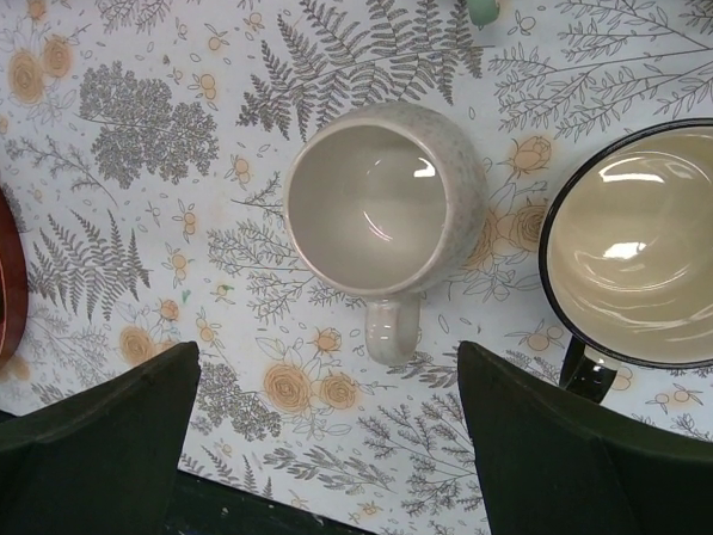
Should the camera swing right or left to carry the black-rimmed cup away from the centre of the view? left
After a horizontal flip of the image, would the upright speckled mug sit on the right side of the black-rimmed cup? yes
